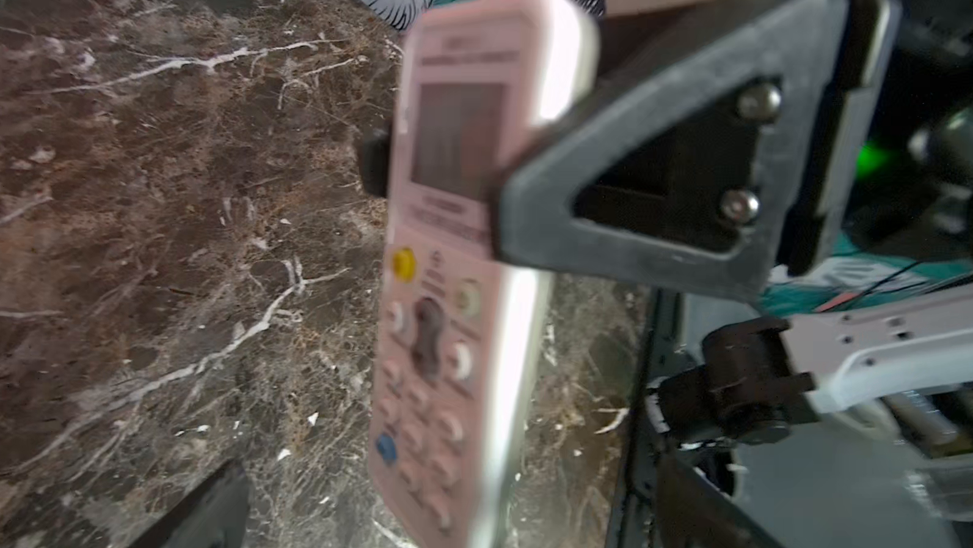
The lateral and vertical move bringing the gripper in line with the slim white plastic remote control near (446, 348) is 0 millimeters to the right and 28 millimeters up.
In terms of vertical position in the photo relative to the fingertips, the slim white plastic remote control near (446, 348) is further up.
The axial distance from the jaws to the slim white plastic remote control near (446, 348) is 10 millimeters.
